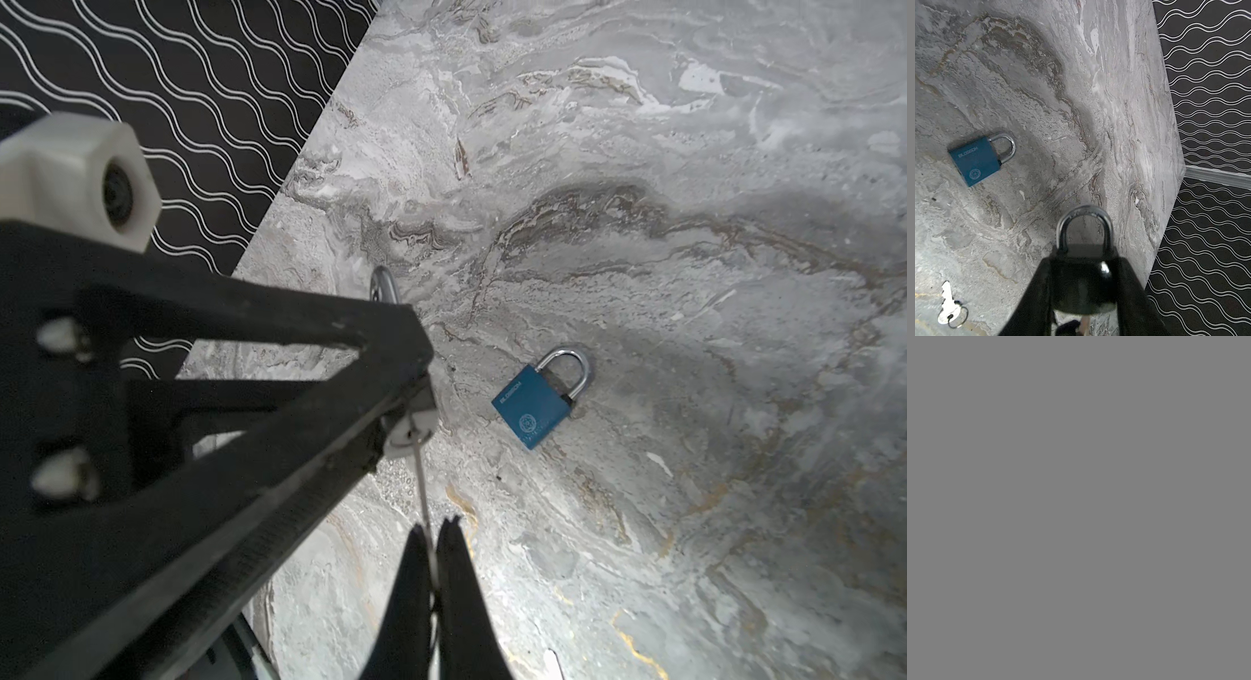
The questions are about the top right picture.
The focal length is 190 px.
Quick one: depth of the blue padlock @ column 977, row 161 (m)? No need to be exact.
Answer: 0.19 metres.
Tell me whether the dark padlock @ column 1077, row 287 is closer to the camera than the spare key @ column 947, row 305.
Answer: Yes.
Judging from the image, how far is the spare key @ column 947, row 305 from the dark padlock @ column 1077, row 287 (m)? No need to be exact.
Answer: 0.20 metres.
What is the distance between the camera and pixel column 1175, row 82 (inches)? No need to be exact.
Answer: 22 inches.
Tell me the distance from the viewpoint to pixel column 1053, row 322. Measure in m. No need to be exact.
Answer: 0.11 metres.
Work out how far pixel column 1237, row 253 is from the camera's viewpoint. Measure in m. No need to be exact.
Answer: 0.60 metres.
